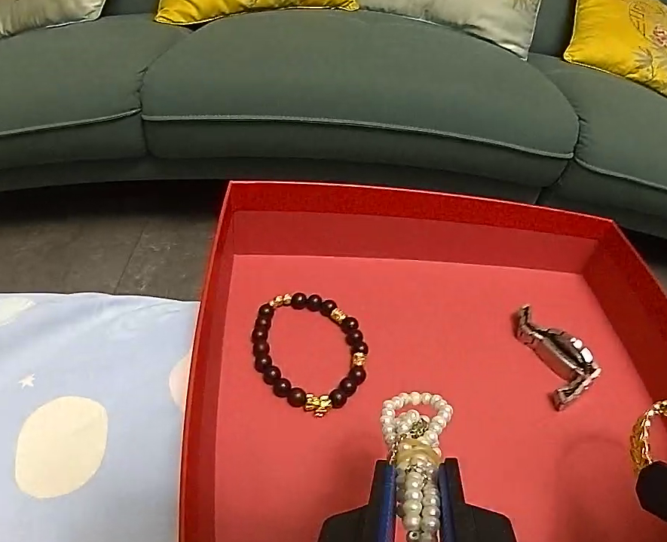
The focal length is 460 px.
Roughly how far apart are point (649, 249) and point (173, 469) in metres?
1.303

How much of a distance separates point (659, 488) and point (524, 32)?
1069mm

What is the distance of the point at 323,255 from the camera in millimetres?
275

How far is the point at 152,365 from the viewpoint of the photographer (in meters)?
0.209

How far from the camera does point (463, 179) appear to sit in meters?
0.766

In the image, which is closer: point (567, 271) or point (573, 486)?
point (573, 486)

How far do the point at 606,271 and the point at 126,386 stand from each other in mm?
288

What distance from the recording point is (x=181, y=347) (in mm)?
219

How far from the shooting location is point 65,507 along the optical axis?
150 mm

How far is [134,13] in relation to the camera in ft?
3.006

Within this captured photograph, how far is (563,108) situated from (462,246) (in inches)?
23.21

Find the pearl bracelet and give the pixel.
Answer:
(415,458)

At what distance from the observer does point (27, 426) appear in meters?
0.175

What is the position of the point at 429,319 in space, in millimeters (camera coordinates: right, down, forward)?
(51, 26, 246)

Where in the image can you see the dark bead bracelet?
[310,356]

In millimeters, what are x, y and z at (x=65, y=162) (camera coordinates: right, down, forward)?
(-470, -207, 707)

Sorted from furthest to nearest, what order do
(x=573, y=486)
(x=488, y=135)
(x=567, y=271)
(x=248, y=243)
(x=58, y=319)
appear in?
(x=488, y=135) → (x=567, y=271) → (x=248, y=243) → (x=58, y=319) → (x=573, y=486)

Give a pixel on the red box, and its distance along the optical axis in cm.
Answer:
(645, 277), 23.1 cm

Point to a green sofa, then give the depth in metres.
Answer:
(344,96), 0.658 metres

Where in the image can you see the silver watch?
(558, 356)

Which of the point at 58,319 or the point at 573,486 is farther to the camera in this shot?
the point at 58,319

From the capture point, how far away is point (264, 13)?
2.741 feet
